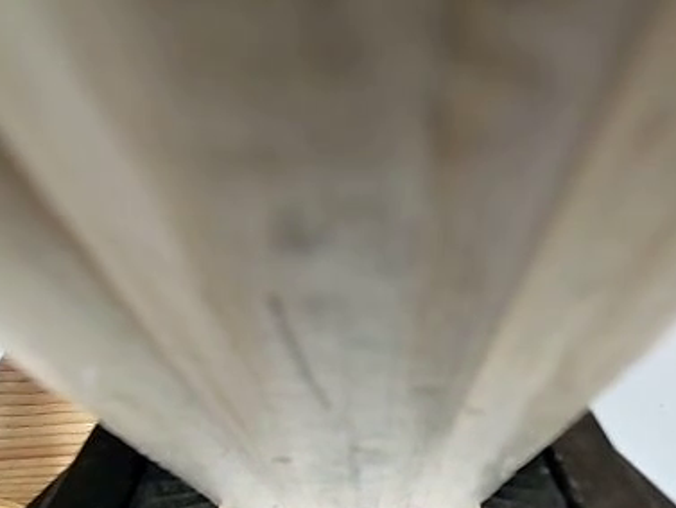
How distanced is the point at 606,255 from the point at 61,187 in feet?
0.14

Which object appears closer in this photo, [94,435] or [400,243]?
[400,243]

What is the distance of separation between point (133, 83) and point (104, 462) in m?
0.05

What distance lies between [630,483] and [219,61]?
0.06 meters

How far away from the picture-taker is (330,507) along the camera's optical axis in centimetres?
7.2

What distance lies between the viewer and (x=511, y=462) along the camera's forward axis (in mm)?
67

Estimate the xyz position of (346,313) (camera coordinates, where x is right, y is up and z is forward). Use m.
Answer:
(0.001, -0.005, 0.049)

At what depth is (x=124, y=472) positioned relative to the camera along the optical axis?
6.1 centimetres

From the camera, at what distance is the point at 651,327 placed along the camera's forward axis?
2.20 inches

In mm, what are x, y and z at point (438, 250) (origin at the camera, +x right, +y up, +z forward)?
(8, 0, 45)

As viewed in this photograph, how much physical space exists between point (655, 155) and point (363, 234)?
0.02m

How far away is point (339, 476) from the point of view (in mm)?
65

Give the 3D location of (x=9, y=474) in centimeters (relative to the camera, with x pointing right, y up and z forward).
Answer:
(-10.6, -7.1, 16.6)

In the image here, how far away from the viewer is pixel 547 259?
47 mm

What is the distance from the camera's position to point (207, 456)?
6.4cm

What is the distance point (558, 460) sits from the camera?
2.43 inches

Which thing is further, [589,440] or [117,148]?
[589,440]

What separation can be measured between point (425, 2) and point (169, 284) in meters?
0.03

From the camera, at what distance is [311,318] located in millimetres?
49

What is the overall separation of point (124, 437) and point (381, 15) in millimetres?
52

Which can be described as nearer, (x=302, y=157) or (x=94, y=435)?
(x=302, y=157)
